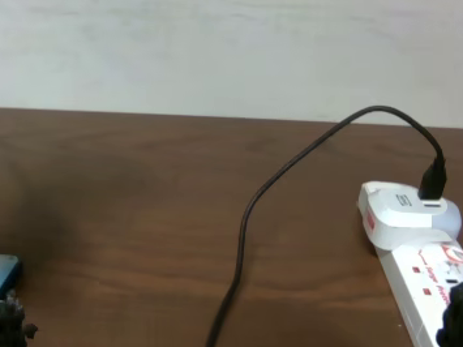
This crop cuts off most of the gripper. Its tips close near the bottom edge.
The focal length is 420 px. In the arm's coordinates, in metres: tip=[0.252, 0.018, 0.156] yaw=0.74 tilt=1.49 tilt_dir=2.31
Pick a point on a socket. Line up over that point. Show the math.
Socket: pixel (427, 275)
Where the gripper would land: below the picture
Gap right in the picture: about 0.152 m
Gap up in the picture: about 0.170 m
Picture right, in the arm's axes = (cos(yaw), sin(yaw)) = (cos(0.74), sin(0.74)) = (0.738, 0.674)
Picture up, in the arm's axes = (-sin(yaw), cos(yaw)) = (-0.674, 0.738)
Move = gap right * picture right + gap up * picture up = 0.152 * (0.738, 0.674) + 0.170 * (-0.674, 0.738) = (-0.002, 0.228) m
Goal = tip + move = (0.252, 0.018) + (-0.002, 0.228) = (0.250, 0.246) m
Distance to move = sqrt((-0.002)^2 + 0.228^2) = 0.228 m
Lined up to begin with (within 0.02 m)? 0.228 >= 0.02, so no
